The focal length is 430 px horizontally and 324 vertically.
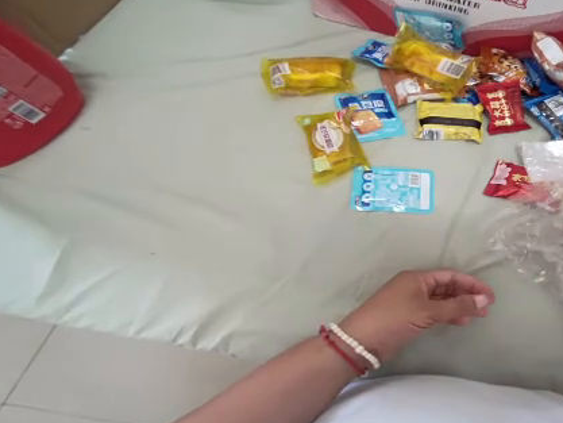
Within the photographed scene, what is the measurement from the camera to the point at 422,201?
44.8 cm

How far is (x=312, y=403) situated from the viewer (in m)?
0.337

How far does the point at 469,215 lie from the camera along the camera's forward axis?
0.425 m

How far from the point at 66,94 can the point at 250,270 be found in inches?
12.13

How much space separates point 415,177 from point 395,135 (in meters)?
0.078

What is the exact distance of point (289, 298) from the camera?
1.452 ft

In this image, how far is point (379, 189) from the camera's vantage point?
460mm

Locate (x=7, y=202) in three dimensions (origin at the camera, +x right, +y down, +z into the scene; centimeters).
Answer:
(-25.3, -1.4, 54.3)

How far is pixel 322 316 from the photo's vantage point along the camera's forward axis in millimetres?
428

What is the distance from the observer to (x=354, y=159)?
0.468 meters

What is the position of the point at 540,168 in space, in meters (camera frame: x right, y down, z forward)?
(0.282, -0.064, 0.413)

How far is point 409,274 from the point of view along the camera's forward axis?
1.178ft

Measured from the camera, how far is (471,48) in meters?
0.491

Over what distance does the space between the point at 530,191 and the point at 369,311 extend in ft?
0.805

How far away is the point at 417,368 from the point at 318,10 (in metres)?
0.582

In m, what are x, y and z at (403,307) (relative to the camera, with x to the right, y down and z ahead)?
(0.097, 0.103, 0.336)
